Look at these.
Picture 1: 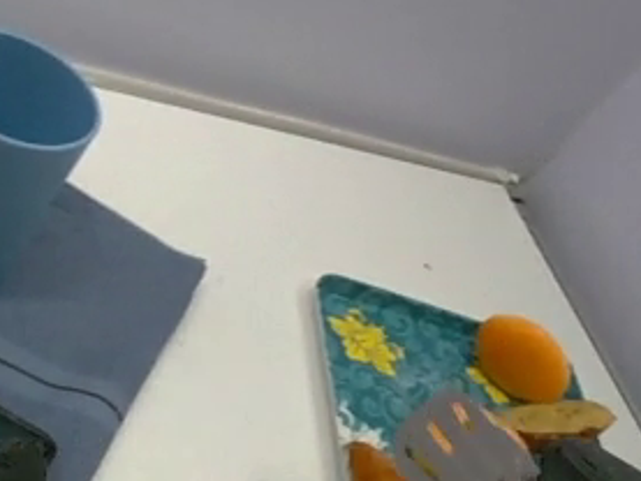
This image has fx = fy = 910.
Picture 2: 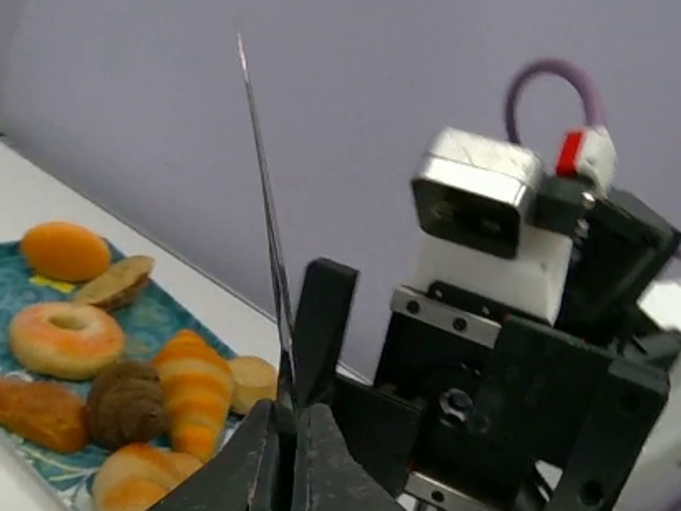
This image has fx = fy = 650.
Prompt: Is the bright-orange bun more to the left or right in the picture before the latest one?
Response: right

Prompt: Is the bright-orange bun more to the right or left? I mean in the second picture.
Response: left

